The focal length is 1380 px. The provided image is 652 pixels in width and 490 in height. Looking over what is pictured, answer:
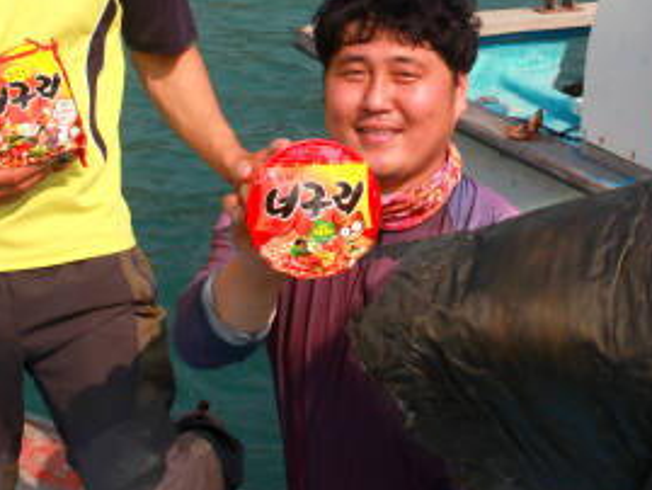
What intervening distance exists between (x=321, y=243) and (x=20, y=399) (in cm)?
116

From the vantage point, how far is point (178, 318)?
247 centimetres

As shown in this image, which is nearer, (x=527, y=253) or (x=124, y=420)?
(x=527, y=253)

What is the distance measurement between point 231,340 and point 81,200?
2.12 ft

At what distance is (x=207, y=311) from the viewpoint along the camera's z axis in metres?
2.41

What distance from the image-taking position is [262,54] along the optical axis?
13778mm

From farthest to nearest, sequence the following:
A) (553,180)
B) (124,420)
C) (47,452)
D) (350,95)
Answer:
1. (553,180)
2. (47,452)
3. (124,420)
4. (350,95)

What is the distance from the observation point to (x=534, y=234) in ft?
4.56

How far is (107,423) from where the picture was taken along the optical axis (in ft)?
9.62

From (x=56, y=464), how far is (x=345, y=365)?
1.40 metres

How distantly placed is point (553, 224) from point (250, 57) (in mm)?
12488

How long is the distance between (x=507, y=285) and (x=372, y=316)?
0.16 m

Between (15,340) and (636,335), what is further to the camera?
(15,340)

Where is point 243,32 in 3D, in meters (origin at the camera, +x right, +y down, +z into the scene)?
(-0.88, -2.27, 14.76)

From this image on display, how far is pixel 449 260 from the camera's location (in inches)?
56.9

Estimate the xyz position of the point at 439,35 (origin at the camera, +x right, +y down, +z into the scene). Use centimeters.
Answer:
(21, -38, 250)

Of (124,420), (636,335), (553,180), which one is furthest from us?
(553,180)

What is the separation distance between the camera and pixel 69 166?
9.36 ft

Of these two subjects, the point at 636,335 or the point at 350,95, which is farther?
the point at 350,95

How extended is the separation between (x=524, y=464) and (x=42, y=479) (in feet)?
7.67

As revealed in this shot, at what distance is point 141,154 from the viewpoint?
10677mm

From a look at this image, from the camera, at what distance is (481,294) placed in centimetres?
140

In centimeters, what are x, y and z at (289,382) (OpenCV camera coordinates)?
(-7, 25, 261)
